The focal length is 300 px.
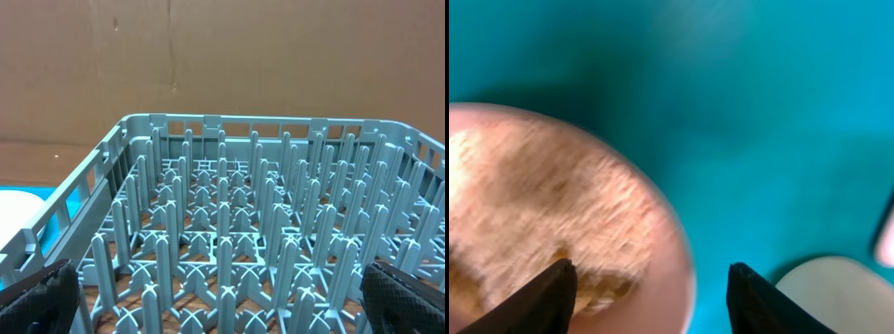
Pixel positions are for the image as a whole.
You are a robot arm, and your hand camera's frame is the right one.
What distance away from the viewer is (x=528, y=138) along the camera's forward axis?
10.7 cm

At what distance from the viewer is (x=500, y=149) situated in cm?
10.5

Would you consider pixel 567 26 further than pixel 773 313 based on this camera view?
Yes

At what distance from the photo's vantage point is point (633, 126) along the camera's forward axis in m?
0.125

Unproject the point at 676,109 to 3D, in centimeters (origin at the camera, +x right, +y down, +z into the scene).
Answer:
(0.2, -2.4, 12.5)

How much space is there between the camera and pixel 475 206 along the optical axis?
4.14 inches

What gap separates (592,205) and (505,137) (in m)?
0.040

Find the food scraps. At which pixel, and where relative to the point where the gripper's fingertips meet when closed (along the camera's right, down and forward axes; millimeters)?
[523,199], offset (-48, -22, 14)

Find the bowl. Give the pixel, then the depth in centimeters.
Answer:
(675, 245), 12.7 centimeters

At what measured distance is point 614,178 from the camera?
117 mm

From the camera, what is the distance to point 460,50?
0.351 ft

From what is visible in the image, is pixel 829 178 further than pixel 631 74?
Yes

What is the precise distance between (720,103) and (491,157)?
0.090 metres

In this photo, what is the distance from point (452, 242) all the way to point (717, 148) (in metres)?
0.110

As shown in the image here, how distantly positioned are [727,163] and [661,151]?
0.030 meters

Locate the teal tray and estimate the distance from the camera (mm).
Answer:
(754, 111), 130 mm

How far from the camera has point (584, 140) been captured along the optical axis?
0.114 meters

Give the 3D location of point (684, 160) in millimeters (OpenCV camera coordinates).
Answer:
(6, -3, 133)

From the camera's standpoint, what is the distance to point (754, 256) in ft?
0.509

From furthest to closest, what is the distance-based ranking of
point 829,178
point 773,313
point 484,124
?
1. point 829,178
2. point 484,124
3. point 773,313
